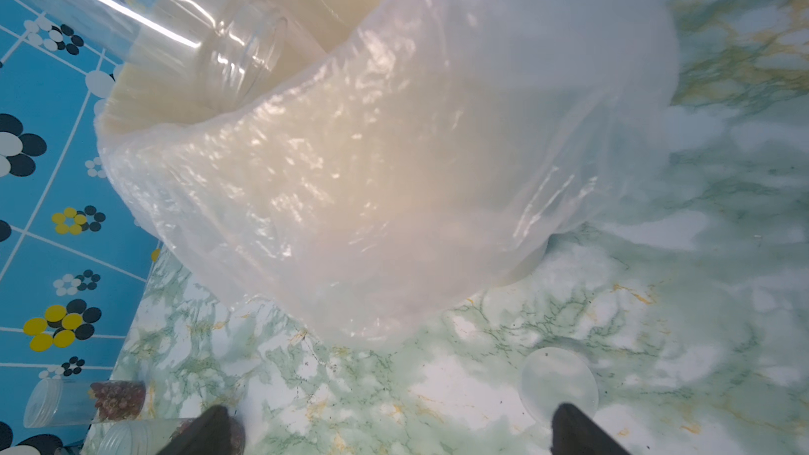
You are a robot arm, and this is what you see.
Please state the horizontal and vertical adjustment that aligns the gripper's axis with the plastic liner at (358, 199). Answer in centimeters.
0.8 to the left and 5.2 up
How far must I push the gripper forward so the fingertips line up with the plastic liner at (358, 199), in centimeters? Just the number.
3.1
